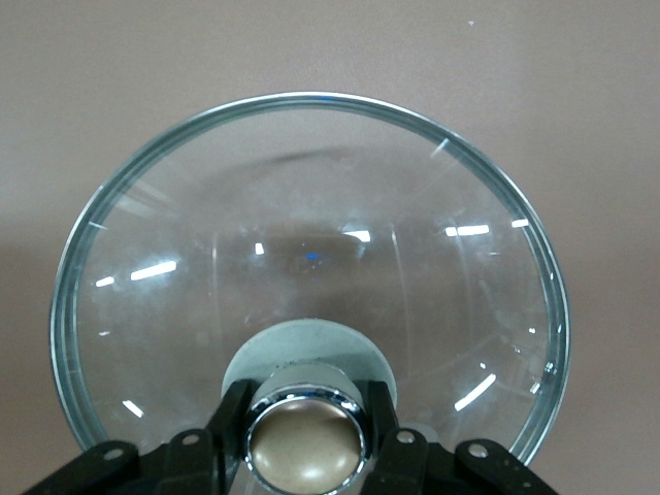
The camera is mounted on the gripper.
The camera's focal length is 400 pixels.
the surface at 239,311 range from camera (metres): 0.251
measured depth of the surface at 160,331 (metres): 0.226
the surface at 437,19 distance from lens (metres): 0.248
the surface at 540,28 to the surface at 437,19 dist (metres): 0.065
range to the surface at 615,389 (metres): 0.290
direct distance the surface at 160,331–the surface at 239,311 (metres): 0.047
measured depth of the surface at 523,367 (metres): 0.235
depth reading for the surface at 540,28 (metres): 0.249
